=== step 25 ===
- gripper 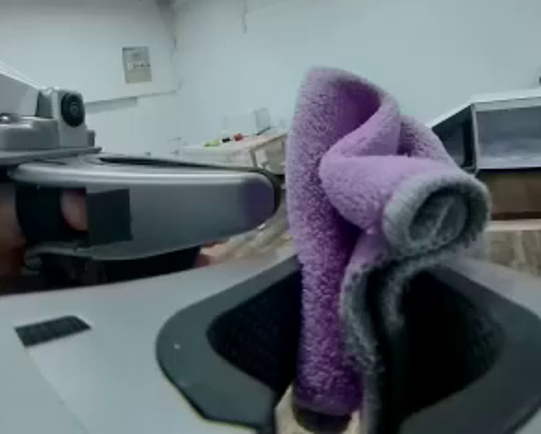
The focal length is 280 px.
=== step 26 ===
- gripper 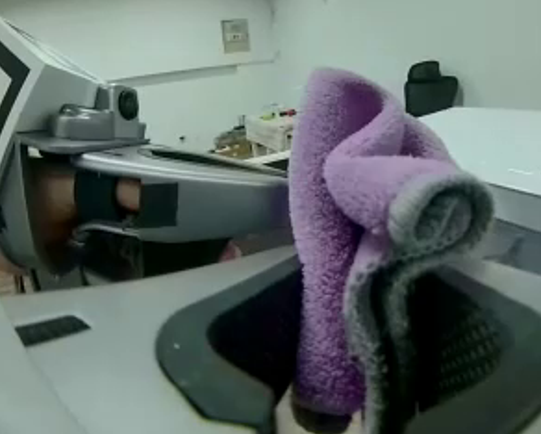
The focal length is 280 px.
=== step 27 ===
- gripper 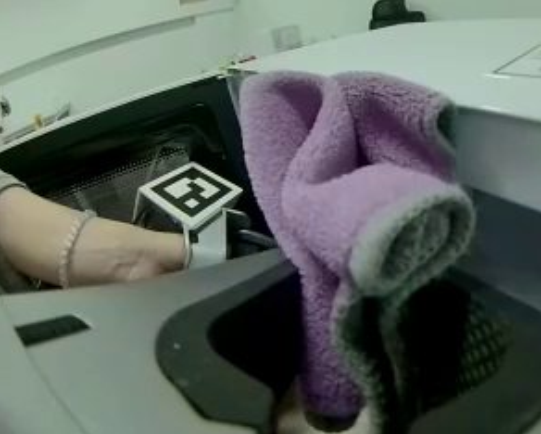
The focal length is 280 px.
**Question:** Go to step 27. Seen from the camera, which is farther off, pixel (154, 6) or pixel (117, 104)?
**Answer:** Pixel (154, 6).

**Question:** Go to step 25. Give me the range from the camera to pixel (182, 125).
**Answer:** Approximately 490 cm.

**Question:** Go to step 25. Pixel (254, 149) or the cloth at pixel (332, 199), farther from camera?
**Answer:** Pixel (254, 149).

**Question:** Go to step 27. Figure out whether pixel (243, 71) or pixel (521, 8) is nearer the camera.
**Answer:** Pixel (243, 71).

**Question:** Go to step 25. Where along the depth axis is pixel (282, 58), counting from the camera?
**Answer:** Approximately 301 cm.

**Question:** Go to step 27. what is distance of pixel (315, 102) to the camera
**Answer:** Approximately 11 cm.

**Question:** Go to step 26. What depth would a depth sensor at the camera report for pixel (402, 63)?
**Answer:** Approximately 198 cm.

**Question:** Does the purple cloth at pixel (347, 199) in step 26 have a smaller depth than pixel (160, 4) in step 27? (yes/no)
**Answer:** Yes.

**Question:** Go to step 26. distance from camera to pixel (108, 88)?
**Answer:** Approximately 16 cm.

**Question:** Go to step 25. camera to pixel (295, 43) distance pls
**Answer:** Approximately 281 cm.

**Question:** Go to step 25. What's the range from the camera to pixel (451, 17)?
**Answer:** Approximately 163 cm.

